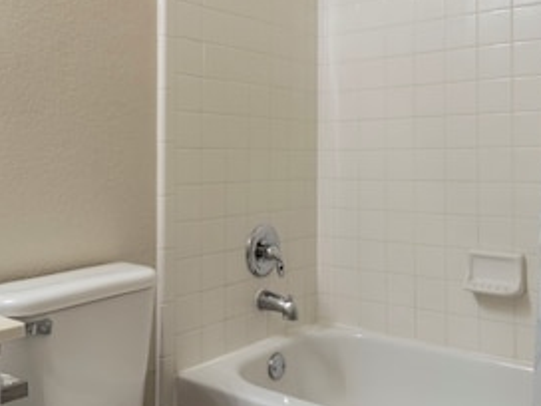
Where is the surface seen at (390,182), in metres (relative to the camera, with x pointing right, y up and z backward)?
(0.40, 0.07, -2.10)

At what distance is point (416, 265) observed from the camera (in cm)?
206

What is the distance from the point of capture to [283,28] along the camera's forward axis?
2105 millimetres

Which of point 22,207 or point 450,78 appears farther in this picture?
point 450,78

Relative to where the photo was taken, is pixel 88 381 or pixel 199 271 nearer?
pixel 88 381

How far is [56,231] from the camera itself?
1495mm

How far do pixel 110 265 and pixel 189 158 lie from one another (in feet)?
1.34

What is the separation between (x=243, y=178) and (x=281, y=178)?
0.63ft

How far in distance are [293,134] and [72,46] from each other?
0.86 meters

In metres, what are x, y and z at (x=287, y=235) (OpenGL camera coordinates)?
(0.06, -0.11, -2.14)

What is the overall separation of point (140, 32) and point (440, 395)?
1391 mm

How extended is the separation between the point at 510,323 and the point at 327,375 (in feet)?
2.00

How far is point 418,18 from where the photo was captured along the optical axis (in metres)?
2.01

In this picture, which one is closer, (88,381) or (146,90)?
(88,381)

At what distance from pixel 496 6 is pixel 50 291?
146 centimetres

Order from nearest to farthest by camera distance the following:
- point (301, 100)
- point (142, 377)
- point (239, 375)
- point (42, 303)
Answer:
point (42, 303) → point (142, 377) → point (239, 375) → point (301, 100)

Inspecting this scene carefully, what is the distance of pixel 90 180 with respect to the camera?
1.57 m

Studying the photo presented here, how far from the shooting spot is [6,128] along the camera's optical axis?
1385mm

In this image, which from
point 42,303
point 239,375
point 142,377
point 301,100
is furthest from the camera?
point 301,100

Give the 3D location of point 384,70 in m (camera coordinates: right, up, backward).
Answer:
(0.38, 0.44, -2.10)

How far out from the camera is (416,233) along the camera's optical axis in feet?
6.73

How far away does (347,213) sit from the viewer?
87.2 inches

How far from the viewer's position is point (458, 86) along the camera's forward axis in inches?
76.4
